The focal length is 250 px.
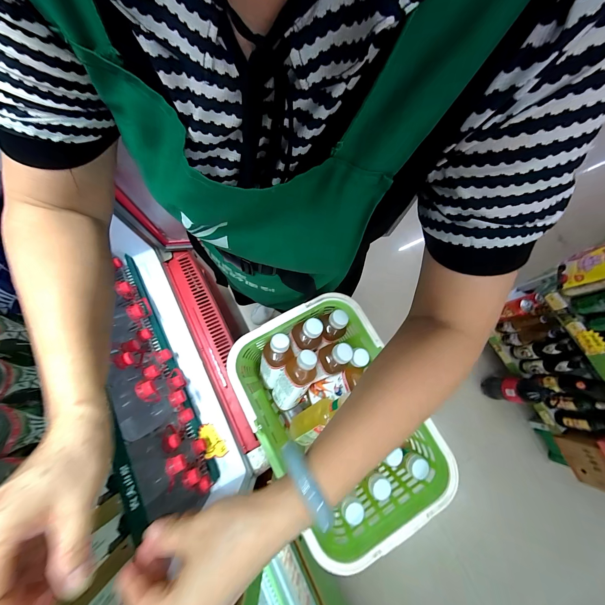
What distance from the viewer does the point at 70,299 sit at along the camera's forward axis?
24.0 centimetres

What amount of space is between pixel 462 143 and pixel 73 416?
34.9 centimetres

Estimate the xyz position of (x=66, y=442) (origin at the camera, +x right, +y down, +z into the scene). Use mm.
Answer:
(-180, 107, 194)

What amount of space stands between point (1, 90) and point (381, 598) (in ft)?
7.94

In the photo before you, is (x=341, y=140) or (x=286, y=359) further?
(x=286, y=359)

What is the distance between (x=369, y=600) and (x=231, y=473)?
1577 millimetres

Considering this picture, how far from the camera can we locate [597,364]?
2.983ft

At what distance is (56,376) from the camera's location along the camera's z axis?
22.3cm

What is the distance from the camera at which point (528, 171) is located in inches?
6.14

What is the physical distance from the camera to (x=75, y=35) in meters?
0.16

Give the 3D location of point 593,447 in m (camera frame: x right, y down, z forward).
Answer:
(1.165, 0.580, 1.017)

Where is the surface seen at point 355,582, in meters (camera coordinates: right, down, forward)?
(0.322, 1.711, 1.556)

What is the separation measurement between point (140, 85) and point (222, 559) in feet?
1.07

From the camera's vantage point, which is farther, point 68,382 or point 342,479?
point 68,382

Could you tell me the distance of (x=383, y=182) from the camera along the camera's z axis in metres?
0.19

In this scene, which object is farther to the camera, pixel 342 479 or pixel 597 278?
pixel 597 278

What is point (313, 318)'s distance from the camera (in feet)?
1.79

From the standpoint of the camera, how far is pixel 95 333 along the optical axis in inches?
9.80

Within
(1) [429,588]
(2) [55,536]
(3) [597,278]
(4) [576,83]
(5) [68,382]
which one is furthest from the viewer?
(1) [429,588]

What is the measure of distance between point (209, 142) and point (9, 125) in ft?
0.51

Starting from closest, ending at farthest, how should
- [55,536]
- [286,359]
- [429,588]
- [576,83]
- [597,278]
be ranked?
[576,83] → [55,536] → [286,359] → [597,278] → [429,588]

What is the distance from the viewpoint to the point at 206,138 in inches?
7.46
